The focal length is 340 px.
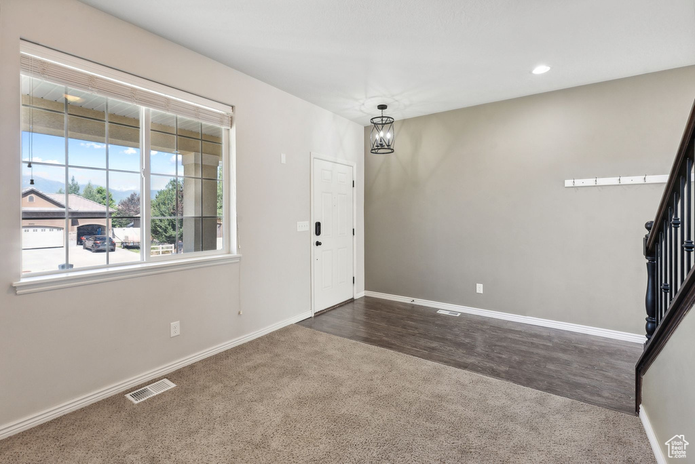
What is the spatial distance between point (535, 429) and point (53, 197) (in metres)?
3.37

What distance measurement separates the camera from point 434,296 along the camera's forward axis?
15.2ft

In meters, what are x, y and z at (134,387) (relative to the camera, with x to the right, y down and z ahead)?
(-1.59, 1.16, 2.53)

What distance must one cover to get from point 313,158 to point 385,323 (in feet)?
7.15

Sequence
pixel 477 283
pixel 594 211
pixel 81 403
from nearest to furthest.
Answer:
pixel 81 403 < pixel 594 211 < pixel 477 283

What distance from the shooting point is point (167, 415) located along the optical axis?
2170 mm

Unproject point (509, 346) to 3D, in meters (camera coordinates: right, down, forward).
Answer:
(1.58, 1.11, 3.30)

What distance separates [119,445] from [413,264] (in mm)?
3725

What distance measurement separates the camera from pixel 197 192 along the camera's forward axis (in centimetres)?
308

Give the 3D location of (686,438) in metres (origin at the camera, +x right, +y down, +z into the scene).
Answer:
(1.40, 0.85, 1.40)

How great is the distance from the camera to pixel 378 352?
314 cm

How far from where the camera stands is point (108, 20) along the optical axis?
236 centimetres

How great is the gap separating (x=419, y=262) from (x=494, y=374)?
7.11ft

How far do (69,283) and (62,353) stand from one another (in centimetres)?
45

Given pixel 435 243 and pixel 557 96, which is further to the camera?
pixel 435 243

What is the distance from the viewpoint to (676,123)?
320cm

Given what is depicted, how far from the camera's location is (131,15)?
2365 millimetres

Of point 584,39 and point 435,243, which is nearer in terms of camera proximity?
point 584,39

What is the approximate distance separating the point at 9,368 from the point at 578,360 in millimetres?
4142

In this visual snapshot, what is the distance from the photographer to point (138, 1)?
2.21 meters

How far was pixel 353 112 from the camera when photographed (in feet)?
14.8

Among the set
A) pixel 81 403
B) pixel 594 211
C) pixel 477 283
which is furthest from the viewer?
pixel 477 283

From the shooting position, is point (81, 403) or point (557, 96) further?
point (557, 96)
